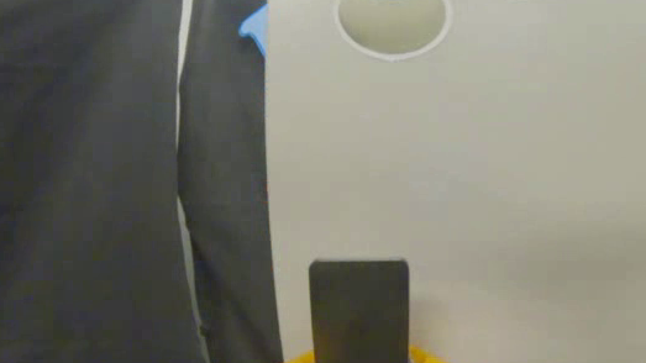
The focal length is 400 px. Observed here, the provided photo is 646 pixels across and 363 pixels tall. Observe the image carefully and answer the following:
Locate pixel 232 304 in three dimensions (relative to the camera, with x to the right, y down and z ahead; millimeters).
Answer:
(-222, 333, 915)

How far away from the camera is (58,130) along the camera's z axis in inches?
32.37

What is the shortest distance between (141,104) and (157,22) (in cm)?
29.3

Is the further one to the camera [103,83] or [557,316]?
[103,83]

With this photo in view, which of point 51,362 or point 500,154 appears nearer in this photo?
point 500,154

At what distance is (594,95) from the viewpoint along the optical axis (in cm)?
15.3

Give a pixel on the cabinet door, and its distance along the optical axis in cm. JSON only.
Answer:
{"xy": [547, 179], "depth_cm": 15.8}

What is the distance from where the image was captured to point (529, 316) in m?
0.155

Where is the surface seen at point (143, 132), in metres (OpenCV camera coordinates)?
(-0.459, -0.147, 0.960)

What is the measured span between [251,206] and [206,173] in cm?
16.4

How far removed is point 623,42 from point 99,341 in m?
1.090

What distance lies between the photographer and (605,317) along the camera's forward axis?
0.484 ft

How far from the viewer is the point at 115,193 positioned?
897 mm

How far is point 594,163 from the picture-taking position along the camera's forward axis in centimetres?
15.3

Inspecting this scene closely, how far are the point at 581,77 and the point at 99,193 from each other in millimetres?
979

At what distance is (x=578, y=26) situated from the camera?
15.4cm

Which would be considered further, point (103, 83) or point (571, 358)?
point (103, 83)

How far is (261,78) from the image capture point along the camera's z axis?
0.971 metres
